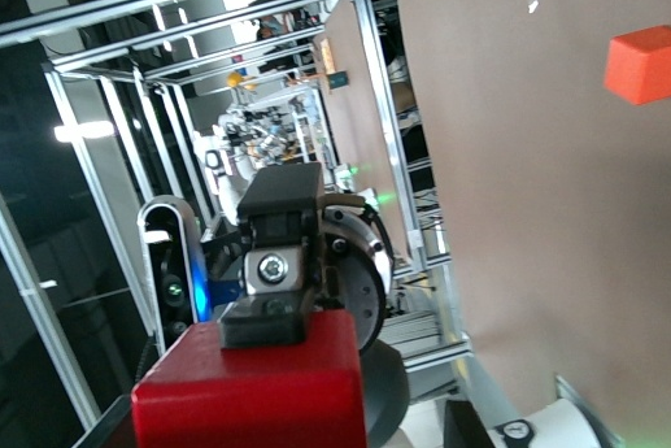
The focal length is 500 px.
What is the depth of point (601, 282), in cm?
69.0
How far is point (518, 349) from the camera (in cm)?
111.5
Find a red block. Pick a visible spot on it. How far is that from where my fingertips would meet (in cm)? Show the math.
Where the fingertips would meet: at (299, 409), depth ≈ 16.4 cm
Red block: at (253, 438), depth ≈ 11.7 cm
Ahead = object depth − fingertip depth = 11.7 − 16.4 = -4.7 cm
Right of the fingertips ≈ -0.8 cm
Down from the fingertips ≈ -1.0 cm
Distance = √(ahead² + right² + down²) = √((-4.7)² + (-0.8)² + (-1.0)²) = 4.9 cm
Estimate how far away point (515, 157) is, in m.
0.859
